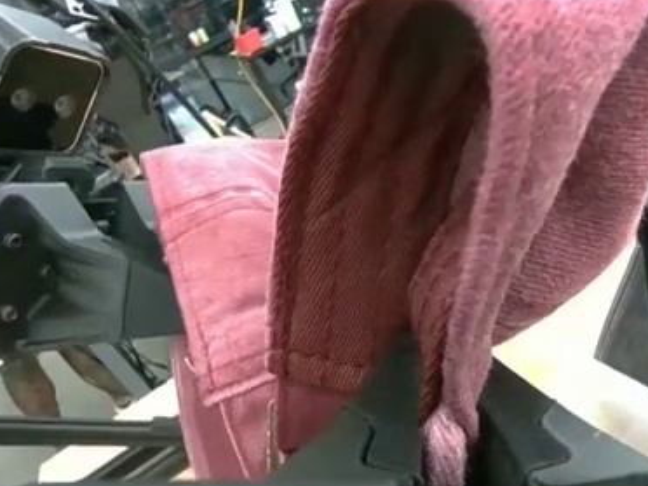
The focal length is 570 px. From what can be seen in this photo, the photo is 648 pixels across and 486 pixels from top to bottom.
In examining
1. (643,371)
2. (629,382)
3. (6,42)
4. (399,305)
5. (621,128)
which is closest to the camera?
(621,128)

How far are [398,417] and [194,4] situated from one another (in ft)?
15.558

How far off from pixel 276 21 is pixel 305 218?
451.3 cm

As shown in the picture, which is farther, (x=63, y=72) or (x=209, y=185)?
(x=63, y=72)

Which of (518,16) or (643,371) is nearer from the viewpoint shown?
(518,16)

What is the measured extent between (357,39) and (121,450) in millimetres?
714

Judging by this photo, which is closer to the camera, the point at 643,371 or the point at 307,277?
the point at 307,277

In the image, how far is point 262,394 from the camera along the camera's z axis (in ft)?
0.485

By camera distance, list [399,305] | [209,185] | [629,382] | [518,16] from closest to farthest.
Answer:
[518,16]
[399,305]
[209,185]
[629,382]

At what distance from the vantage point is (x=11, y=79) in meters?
0.214

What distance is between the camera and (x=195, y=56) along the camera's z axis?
452.2cm

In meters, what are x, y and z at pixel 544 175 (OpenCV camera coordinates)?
(0.029, -0.009, 0.071)

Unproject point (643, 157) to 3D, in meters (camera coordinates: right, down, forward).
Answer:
(0.053, -0.014, 0.089)

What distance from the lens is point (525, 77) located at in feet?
0.213

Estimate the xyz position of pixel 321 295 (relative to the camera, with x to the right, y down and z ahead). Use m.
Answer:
(0.000, 0.010, 0.106)

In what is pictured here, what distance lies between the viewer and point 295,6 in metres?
4.280

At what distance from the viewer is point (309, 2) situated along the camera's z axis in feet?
14.107

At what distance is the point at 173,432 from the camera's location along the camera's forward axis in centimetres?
60.2

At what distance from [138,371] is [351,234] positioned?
5.559 ft

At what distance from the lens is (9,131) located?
0.734 feet

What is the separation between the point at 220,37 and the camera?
4.506m

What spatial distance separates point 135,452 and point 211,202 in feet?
1.866
